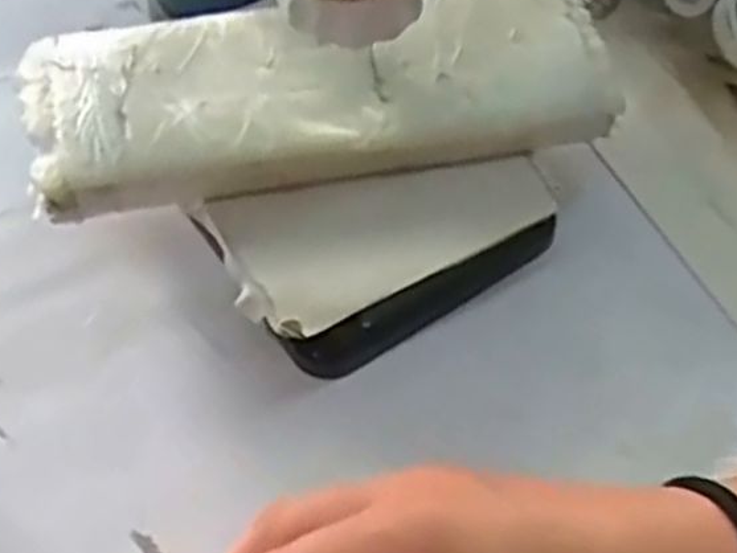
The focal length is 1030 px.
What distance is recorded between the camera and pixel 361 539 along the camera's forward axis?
262 mm

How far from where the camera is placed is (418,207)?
0.375 m

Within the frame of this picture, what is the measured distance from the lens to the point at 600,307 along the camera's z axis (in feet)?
1.281

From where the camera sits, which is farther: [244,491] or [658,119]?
[658,119]

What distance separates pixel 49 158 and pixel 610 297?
212 millimetres

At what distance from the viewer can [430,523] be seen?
0.256m

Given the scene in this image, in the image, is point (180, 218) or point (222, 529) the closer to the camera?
point (222, 529)

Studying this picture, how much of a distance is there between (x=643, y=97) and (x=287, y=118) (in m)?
0.162

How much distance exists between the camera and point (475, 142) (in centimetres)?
37.4

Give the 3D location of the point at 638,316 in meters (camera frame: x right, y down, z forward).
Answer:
(0.102, 0.015, 0.390)

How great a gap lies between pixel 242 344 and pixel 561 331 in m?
0.119

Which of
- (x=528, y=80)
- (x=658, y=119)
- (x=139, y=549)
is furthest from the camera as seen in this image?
(x=658, y=119)

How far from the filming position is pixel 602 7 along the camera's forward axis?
47.6 centimetres

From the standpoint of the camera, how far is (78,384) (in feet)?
1.207

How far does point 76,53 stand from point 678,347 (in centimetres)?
25.1

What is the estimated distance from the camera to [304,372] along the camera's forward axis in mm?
374

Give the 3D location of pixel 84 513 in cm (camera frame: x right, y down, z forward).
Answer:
(-9.4, 7.8, 34.5)

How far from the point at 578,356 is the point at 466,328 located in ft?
0.140

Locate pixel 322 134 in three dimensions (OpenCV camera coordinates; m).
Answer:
(-0.017, -0.051, 0.367)

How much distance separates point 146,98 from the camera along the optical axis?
1.210ft

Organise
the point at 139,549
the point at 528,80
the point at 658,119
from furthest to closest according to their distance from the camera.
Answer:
the point at 658,119 → the point at 528,80 → the point at 139,549

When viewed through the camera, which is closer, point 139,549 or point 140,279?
point 139,549

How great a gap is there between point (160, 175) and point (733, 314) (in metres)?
0.221
